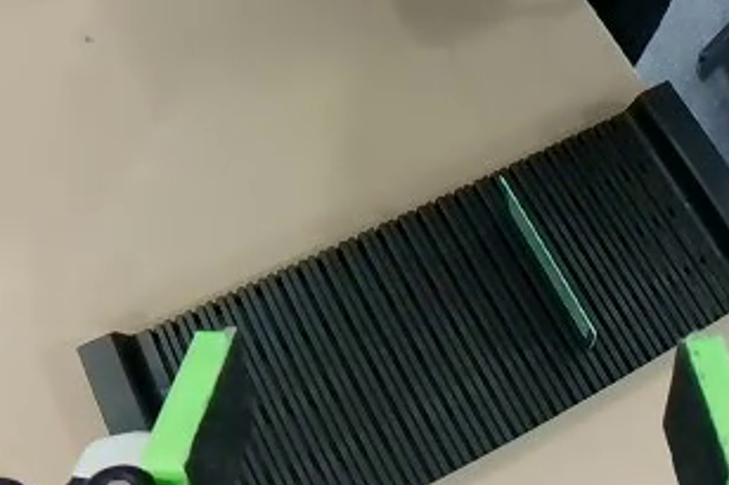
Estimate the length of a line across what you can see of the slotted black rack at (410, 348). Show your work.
Physical size ~ 17.7 cm
Opposite edges: (393, 221), (496, 448)
Size in the image = sqrt((496 - 393)**2 + (448 - 221)**2) = 249 px
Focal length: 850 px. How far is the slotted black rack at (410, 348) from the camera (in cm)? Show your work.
Distance = focal length * physical size / size in the image = 850 * 17.7 / 249 = 60.4 cm
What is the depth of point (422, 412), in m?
0.551
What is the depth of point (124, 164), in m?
0.631
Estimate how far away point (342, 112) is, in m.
0.670
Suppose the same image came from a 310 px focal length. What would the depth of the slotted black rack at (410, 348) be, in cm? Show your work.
Distance = focal length * physical size / size in the image = 310 * 17.7 / 249 = 22.0 cm
